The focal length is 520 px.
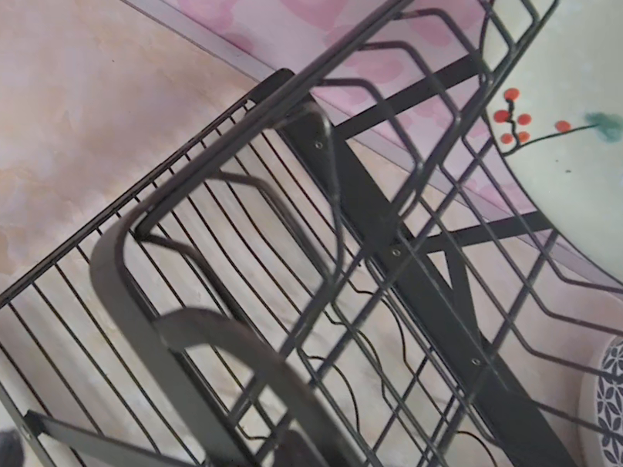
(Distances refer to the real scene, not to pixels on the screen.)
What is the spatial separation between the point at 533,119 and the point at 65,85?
0.927 feet

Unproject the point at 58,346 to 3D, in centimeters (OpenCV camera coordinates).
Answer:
(-15.6, 6.8, 30.3)

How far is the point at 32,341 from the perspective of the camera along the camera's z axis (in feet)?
0.961

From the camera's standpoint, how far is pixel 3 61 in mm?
308

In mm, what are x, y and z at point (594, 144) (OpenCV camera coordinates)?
(123, -42, 290)

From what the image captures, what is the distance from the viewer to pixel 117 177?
1.143ft

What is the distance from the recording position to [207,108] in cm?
40.9

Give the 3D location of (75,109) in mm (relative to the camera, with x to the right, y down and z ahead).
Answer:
(-167, -83, 337)

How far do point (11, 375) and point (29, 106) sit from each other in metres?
0.167

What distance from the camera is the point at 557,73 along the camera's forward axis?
0.280 metres

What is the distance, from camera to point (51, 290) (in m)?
0.305

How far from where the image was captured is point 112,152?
349 millimetres

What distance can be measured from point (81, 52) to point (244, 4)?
0.156 m

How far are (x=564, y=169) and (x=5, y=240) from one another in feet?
1.012

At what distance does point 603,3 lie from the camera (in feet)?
0.841

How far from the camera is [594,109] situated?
282mm
